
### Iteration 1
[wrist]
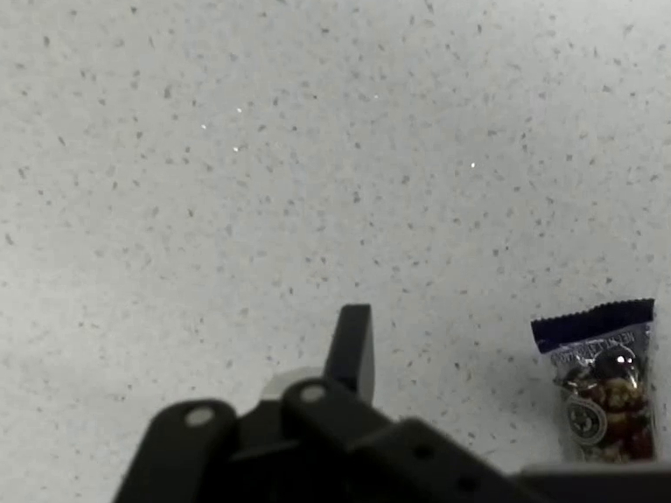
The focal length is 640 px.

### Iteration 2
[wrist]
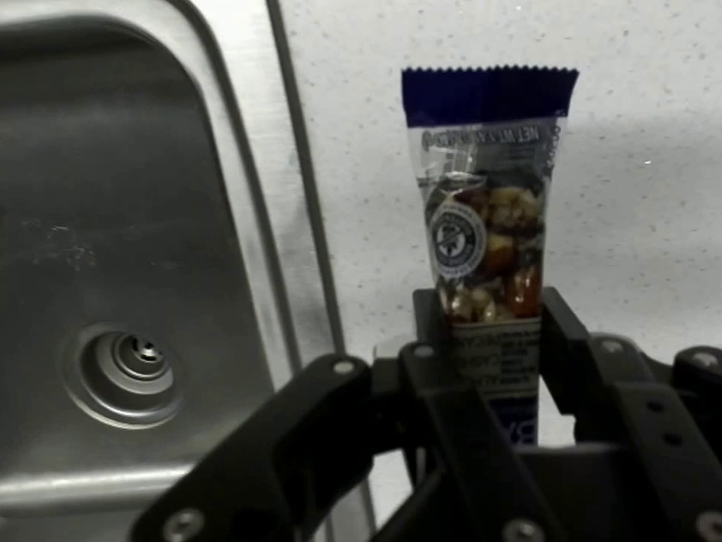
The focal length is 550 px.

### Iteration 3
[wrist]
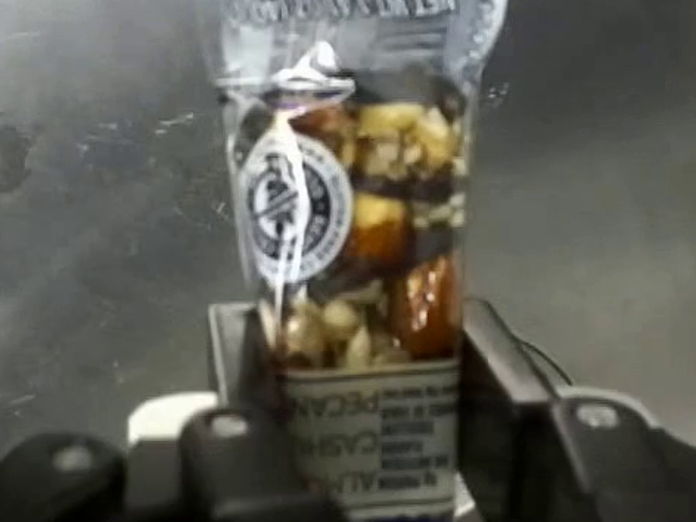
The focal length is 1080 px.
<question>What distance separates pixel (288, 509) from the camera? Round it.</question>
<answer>4 in</answer>
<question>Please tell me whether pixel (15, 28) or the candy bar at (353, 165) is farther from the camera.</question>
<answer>pixel (15, 28)</answer>
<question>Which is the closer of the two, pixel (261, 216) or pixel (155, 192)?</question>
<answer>pixel (261, 216)</answer>
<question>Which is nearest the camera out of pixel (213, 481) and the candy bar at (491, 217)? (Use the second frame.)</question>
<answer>pixel (213, 481)</answer>
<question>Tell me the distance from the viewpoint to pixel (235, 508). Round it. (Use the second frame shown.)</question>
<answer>3 in</answer>
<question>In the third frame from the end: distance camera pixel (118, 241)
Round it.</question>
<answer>11 in</answer>
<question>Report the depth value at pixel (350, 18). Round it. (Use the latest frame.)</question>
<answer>5 in</answer>
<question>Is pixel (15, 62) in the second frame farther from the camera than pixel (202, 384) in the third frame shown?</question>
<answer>yep</answer>
